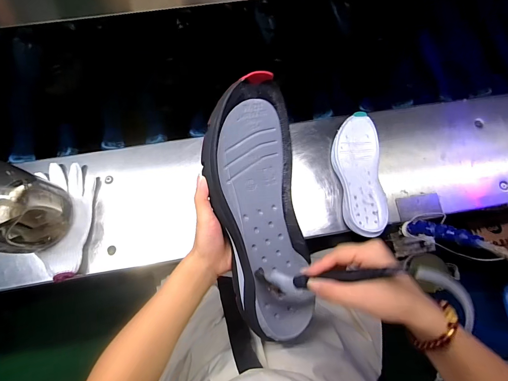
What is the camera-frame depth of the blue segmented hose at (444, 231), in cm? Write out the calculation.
Edge pixels: (406, 225), (483, 240)
Actual size across the line of sight ≈ 13.2 cm
Apparent size = √((483 - 406)² + (240 - 225)²) = 78 px
Focal length ≈ 300 px
Distance from the camera = focal length · actual size / apparent size = 300 · 13.2 / 78 = 50.8 cm
